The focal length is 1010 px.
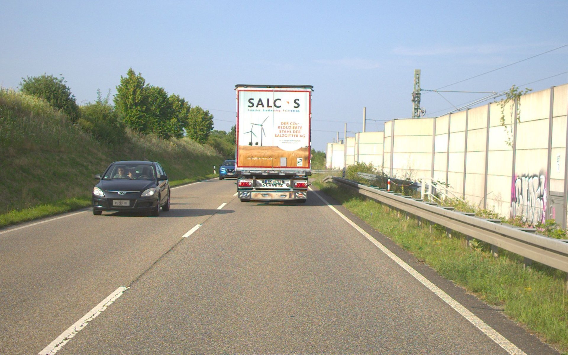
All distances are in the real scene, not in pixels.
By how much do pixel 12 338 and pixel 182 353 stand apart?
1534mm

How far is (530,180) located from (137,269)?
2582 cm

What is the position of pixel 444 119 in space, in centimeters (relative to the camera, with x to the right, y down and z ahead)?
(931, -308, 5813)

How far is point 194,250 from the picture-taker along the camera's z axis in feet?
54.8

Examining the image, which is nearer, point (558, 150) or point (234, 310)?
point (234, 310)

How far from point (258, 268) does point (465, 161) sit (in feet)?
125

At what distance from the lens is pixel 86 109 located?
66.0 meters

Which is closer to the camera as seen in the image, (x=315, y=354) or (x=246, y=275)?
(x=315, y=354)

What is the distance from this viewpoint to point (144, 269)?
1379 cm

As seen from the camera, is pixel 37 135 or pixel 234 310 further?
pixel 37 135

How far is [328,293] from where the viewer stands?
11600 millimetres

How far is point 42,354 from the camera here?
7.66 metres

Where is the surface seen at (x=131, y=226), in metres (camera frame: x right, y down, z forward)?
(-3.26, 1.13, 21.89)

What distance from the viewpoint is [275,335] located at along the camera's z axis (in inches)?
345

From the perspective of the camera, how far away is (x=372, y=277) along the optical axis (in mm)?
13264

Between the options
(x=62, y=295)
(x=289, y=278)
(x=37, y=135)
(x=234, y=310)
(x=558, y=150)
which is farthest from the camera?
(x=37, y=135)

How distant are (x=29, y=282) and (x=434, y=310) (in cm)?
488

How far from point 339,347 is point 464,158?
4396 cm

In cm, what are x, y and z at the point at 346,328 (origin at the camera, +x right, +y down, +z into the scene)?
(58, 139, 913)

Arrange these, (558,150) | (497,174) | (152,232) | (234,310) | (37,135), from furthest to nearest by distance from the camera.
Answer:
(37,135) > (497,174) > (558,150) > (152,232) > (234,310)

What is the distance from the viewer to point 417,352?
321 inches

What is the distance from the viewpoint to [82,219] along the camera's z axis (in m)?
23.7

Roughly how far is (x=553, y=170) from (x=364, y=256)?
19.6 meters
